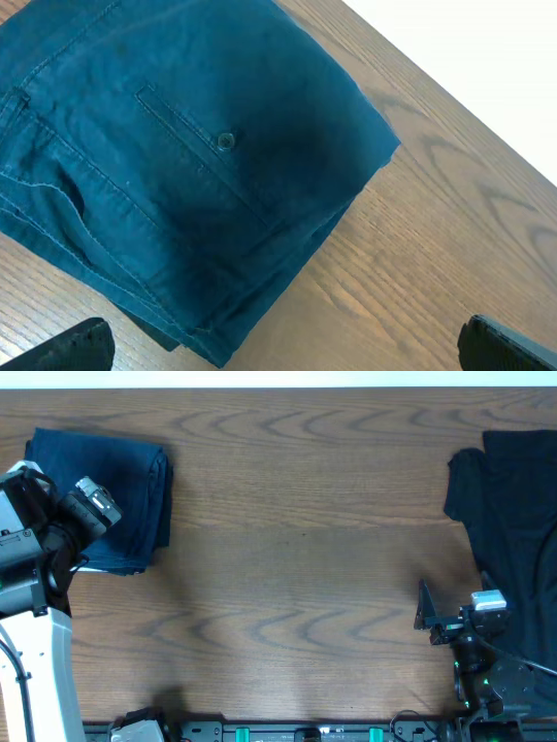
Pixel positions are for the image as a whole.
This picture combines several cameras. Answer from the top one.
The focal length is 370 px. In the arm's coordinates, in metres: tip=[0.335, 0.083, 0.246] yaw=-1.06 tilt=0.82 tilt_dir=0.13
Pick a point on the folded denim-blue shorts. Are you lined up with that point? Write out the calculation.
Folded denim-blue shorts: pixel (173, 161)
Spot straight below the gripper: (187, 322)
Offset right in the picture ≈ -0.023 m
Offset up in the picture ≈ 0.109 m
Picture right, in the arm's axes = (cos(yaw), sin(yaw)) = (cos(-1.06), sin(-1.06)) = (0.489, -0.872)
Picture up, in the arm's axes = (-sin(yaw), cos(yaw)) = (0.872, 0.489)
Move = offset right * picture right + offset up * picture up = -0.023 * (0.489, -0.872) + 0.109 * (0.872, 0.489) = (0.084, 0.073) m
Target = tip + move = (0.335, 0.083) + (0.084, 0.073) = (0.419, 0.156) m
Length of the move = sqrt(0.084^2 + 0.073^2) = 0.111 m
Lined up (within 0.02 m)? 0.111 >= 0.02, so no
